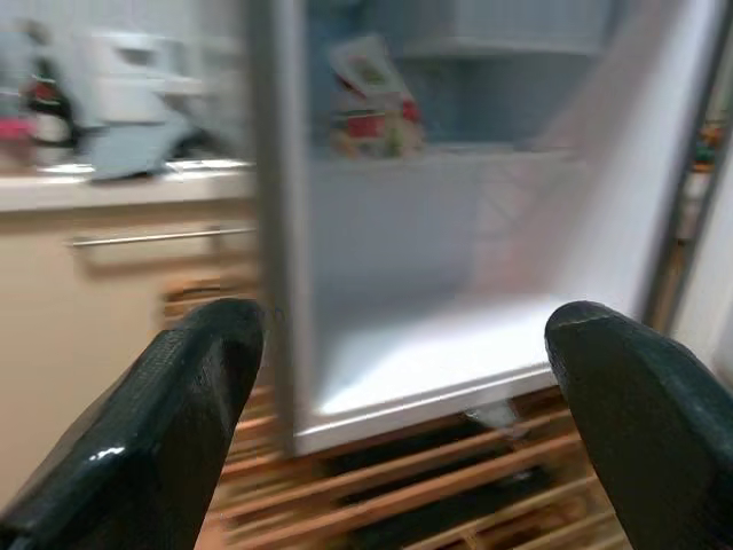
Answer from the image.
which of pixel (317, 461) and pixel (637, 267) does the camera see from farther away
pixel (637, 267)

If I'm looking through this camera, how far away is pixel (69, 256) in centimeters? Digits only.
62.9

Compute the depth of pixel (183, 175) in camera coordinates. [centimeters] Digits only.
65.7

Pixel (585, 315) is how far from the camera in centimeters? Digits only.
9.1

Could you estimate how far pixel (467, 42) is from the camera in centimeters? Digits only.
39.8

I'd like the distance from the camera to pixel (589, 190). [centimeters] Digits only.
50.1

